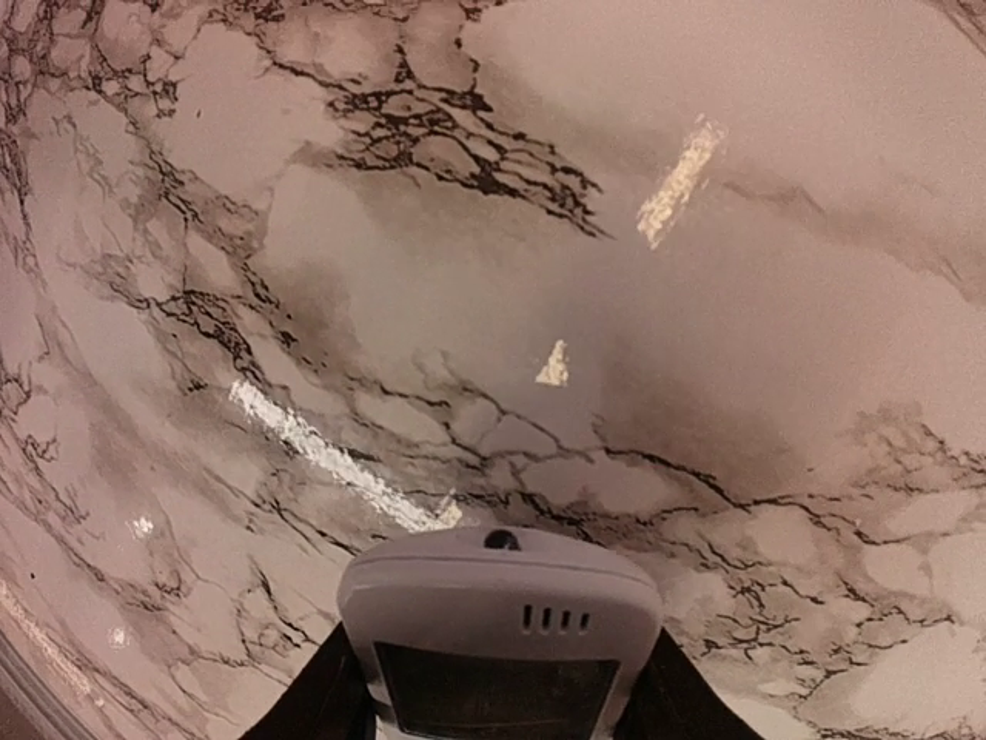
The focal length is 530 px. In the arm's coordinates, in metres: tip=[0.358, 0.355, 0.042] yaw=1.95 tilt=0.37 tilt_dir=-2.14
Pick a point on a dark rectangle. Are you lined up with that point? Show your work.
Dark rectangle: pixel (450, 697)
Where the gripper would land: (492, 632)
Gap right in the image ≈ -0.002 m
Gap up in the image ≈ 0.002 m
Image right, in the arm's axes = (cos(yaw), sin(yaw)) = (cos(1.95), sin(1.95)) = (-0.370, 0.929)
Image up, in the arm's axes = (-sin(yaw), cos(yaw)) = (-0.929, -0.370)
Move = gap right × image right + gap up × image up = -0.002 × (-0.370, 0.929) + 0.002 × (-0.929, -0.370) = (-0.001, -0.003) m
New position = tip + move = (0.358, 0.355) + (-0.001, -0.003) = (0.357, 0.352) m
Distance to move = √((-0.001)² + (-0.003)²) = 0.003 m
Lined up (within 0.02 m)? 0.003 < 0.02, so yes
